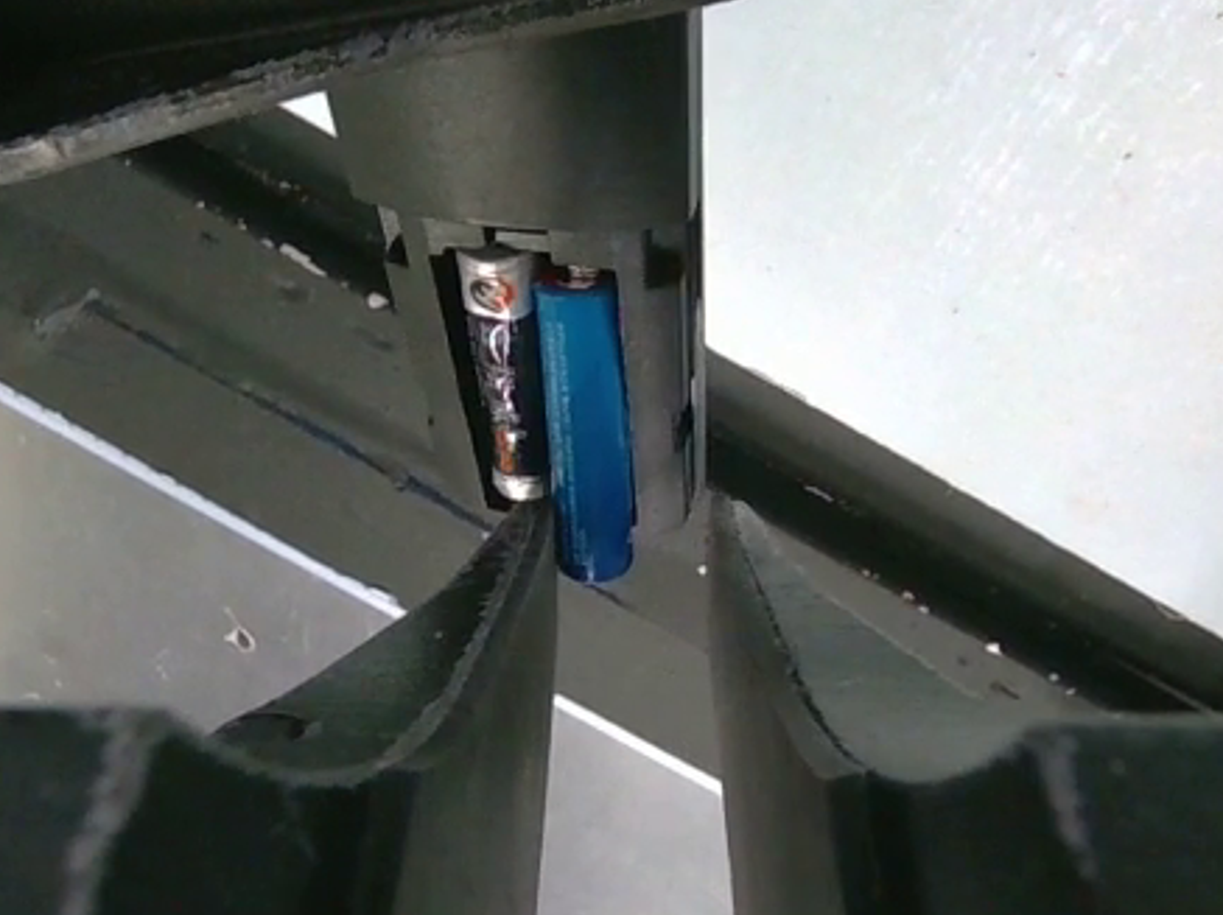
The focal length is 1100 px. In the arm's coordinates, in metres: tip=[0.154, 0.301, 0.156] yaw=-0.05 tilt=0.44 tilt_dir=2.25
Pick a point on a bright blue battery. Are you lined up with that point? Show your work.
Bright blue battery: at (577, 303)
Where the gripper would land: (633, 516)
Offset right in the image ≈ -0.004 m
Offset up in the image ≈ 0.035 m
Image right, in the arm's axes = (cos(yaw), sin(yaw)) = (cos(-0.05), sin(-0.05)) = (0.999, -0.050)
Image up, in the arm's axes = (-sin(yaw), cos(yaw)) = (0.050, 0.999)
Move = offset right · image right + offset up · image up = -0.004 · (0.999, -0.050) + 0.035 · (0.050, 0.999) = (-0.002, 0.035) m
Target = tip + move = (0.154, 0.301) + (-0.002, 0.035) = (0.152, 0.336) m
Distance to move = √((-0.002)² + 0.035²) = 0.035 m
Lined up (within 0.02 m)? 0.035 ≥ 0.02, so no
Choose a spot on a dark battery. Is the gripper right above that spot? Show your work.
Dark battery: at (496, 275)
Where the gripper would land: (633, 516)
Offset right in the image ≈ -0.014 m
Offset up in the image ≈ 0.037 m
Image right, in the arm's axes = (cos(yaw), sin(yaw)) = (cos(-0.05), sin(-0.05)) = (0.999, -0.050)
Image up, in the arm's axes = (-sin(yaw), cos(yaw)) = (0.050, 0.999)
Move = offset right · image right + offset up · image up = -0.014 · (0.999, -0.050) + 0.037 · (0.050, 0.999) = (-0.012, 0.038) m
Target = tip + move = (0.154, 0.301) + (-0.012, 0.038) = (0.142, 0.339) m
Distance to move = √((-0.012)² + 0.038²) = 0.040 m
Lined up (within 0.02 m)? 0.040 ≥ 0.02, so no
